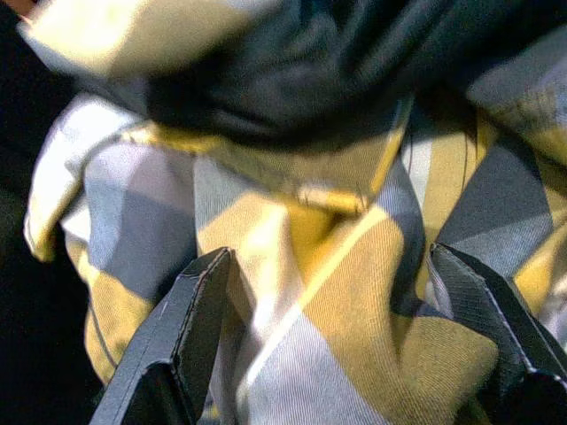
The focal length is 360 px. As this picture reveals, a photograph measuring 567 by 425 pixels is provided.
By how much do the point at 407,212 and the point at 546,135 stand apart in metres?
0.044

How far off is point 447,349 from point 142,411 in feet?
0.205

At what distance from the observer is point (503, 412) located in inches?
2.84

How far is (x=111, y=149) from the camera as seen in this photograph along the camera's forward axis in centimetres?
13.2

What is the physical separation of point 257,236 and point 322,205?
22 millimetres

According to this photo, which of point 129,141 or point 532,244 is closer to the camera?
point 532,244

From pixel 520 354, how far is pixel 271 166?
3.30 inches

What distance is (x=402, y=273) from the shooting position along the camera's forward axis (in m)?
0.108

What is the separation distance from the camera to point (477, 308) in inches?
3.29

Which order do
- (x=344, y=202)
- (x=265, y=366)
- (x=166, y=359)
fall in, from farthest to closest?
(x=344, y=202)
(x=265, y=366)
(x=166, y=359)

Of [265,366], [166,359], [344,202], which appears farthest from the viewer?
[344,202]

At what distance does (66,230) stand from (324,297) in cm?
11.8

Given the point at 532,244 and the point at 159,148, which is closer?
the point at 532,244

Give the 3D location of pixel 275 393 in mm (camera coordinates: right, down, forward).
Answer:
(-3, 43, 87)

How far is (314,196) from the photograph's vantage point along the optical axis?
0.375ft

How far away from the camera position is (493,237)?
103 mm

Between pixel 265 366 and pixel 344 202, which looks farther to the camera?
pixel 344 202

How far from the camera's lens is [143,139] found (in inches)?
5.03

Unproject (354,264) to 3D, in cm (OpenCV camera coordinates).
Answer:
(1.9, 1.4, 10.1)

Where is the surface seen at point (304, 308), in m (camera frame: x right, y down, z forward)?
(0.005, 0.026, 0.097)

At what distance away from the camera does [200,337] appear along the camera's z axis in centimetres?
8.2

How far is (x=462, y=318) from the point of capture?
9.0cm
